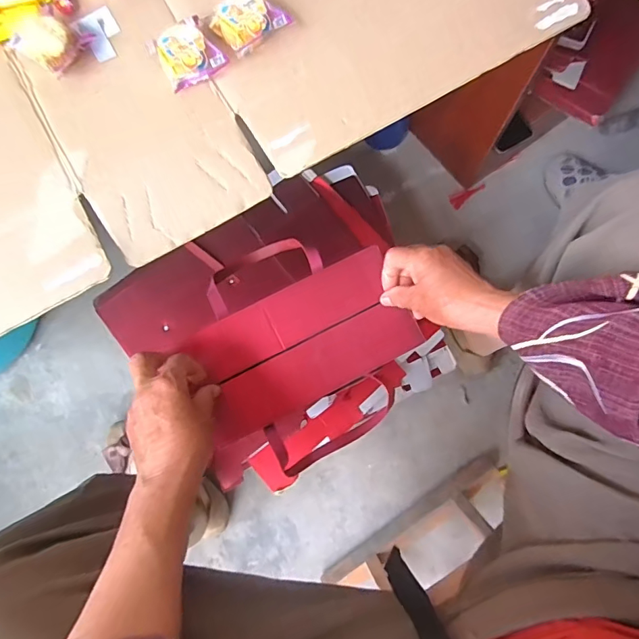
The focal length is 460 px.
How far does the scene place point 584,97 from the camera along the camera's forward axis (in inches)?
30.33

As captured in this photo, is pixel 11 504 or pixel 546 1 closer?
pixel 546 1

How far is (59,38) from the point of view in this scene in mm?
372

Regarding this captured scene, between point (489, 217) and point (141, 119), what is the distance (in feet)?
2.165

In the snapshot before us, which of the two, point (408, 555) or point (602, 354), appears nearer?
point (602, 354)

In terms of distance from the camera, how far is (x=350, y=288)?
0.494 m

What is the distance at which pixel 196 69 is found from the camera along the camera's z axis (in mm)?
375

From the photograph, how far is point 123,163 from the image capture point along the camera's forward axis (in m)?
0.372

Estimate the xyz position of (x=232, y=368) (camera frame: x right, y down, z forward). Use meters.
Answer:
(-0.093, 0.052, 0.495)

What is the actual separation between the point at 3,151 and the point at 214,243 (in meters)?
0.336

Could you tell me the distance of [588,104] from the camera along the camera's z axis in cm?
76.7

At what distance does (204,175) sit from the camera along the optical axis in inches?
14.95

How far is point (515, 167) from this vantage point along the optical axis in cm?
90.1

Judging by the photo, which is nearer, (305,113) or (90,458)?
(305,113)

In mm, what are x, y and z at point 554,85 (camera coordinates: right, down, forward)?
(404, -403, 769)

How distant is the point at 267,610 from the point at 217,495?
1.207 feet

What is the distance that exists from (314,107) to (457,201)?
54.7 cm

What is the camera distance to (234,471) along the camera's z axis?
0.653 m

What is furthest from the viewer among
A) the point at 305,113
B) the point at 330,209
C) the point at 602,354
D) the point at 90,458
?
the point at 90,458

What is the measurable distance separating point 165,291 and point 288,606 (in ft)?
1.515

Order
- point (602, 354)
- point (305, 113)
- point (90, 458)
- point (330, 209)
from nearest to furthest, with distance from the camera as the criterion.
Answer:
point (602, 354) → point (305, 113) → point (330, 209) → point (90, 458)

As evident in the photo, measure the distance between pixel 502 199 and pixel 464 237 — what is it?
0.324 ft

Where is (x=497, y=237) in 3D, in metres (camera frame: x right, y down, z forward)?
(0.330, -0.153, 0.839)
